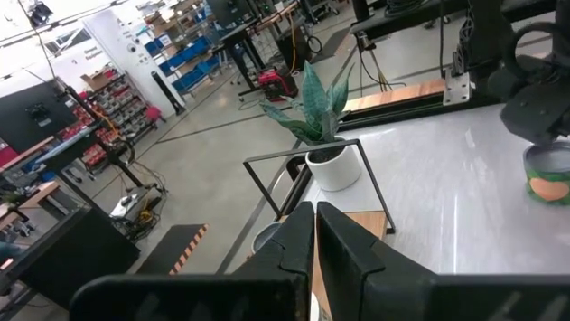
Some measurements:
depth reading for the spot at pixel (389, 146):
0.643 meters
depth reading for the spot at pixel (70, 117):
2.798 meters
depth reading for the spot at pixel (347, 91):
0.562 meters
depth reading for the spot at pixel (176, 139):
5.031 meters
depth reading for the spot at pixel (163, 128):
5.783 meters
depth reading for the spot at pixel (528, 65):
0.342 meters
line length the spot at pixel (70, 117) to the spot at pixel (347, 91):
3.136 meters
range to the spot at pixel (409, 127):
0.659 meters
